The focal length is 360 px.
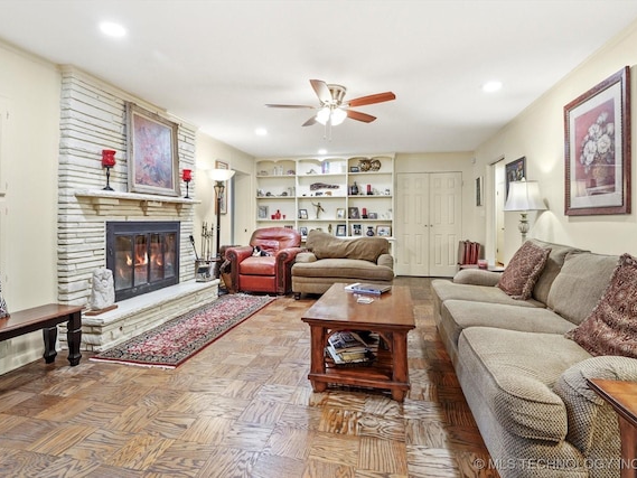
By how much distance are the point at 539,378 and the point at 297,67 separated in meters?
2.64

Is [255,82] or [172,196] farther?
[172,196]

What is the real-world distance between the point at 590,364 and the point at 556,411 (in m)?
0.22

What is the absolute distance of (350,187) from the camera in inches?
271

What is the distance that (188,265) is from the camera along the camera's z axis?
462cm

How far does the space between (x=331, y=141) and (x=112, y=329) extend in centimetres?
402

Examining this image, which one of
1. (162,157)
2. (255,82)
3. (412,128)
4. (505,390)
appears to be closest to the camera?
(505,390)

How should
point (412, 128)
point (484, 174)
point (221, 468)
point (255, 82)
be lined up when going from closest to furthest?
point (221, 468), point (255, 82), point (412, 128), point (484, 174)

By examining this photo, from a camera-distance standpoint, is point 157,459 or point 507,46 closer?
point 157,459

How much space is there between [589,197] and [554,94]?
116cm

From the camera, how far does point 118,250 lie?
3.47 m

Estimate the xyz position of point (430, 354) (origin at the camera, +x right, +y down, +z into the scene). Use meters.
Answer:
(0.88, 0.91, 2.84)

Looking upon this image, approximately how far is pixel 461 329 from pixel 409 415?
58 cm

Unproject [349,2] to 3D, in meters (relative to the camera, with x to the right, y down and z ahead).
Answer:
(0.18, -1.34, 2.06)

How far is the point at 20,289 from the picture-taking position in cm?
267

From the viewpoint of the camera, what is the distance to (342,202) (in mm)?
7026

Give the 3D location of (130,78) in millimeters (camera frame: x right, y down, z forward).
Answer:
(-1650, -1405, 3174)

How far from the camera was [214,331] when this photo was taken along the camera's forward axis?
335 centimetres

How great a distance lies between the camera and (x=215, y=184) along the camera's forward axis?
549 centimetres

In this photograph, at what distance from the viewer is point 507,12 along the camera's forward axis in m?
2.14

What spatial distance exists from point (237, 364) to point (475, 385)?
164 centimetres

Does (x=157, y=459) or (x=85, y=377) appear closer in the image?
(x=157, y=459)

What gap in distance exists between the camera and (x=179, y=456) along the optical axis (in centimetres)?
162
